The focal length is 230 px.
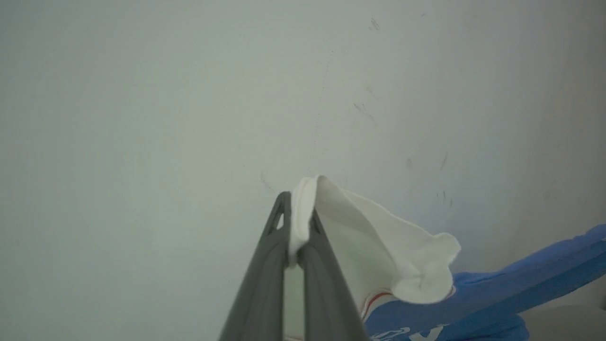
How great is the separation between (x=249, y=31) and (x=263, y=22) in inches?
0.68

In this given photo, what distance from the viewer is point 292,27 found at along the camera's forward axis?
24.9 centimetres

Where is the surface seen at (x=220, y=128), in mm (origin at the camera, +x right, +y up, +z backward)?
(-88, 40, -257)

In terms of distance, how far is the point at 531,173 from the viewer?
1.274 ft

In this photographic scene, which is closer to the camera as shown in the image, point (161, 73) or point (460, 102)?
point (161, 73)

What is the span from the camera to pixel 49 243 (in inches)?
9.56

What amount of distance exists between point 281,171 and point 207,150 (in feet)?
0.283

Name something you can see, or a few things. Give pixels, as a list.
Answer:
- white sleeve [393, 246]

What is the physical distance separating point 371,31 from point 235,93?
0.174 m

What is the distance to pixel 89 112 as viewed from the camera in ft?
0.737

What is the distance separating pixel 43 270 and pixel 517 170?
67.4 centimetres

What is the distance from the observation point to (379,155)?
0.309 m

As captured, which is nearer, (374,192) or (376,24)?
(376,24)

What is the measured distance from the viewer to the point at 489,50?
0.316 m

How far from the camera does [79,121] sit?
22.5cm

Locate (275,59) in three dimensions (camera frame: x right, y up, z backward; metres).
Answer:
(-0.028, 0.114, -0.253)

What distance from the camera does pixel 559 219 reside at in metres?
0.440

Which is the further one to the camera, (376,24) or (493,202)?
(493,202)
